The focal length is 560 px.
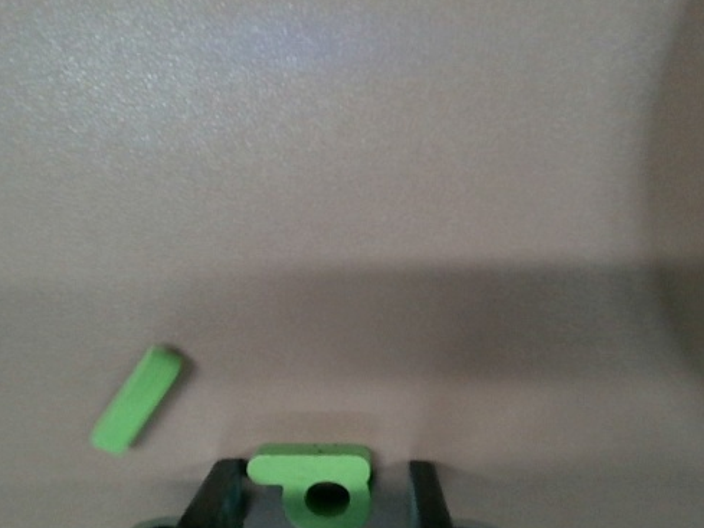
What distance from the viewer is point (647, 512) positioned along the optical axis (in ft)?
0.487

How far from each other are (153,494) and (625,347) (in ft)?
0.444

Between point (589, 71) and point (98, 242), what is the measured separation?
130 mm

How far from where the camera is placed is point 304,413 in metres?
0.150

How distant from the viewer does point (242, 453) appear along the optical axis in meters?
0.152

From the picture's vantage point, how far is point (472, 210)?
141 mm

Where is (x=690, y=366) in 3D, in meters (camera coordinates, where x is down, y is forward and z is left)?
(0.027, 0.142, -0.089)

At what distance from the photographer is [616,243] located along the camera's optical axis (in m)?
0.140

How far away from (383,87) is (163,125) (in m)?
0.056

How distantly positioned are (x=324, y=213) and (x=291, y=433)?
0.198ft

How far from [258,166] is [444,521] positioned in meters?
0.096

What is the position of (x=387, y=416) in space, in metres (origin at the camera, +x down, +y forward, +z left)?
(0.041, 0.149, -0.010)

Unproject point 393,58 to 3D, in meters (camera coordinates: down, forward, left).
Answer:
(-0.050, 0.137, -0.010)

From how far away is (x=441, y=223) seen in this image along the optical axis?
0.142 m

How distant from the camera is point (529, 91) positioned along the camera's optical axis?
13.7 centimetres

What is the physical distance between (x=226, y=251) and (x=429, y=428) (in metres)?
0.072

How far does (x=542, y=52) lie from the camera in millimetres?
136

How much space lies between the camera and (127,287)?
0.482 ft
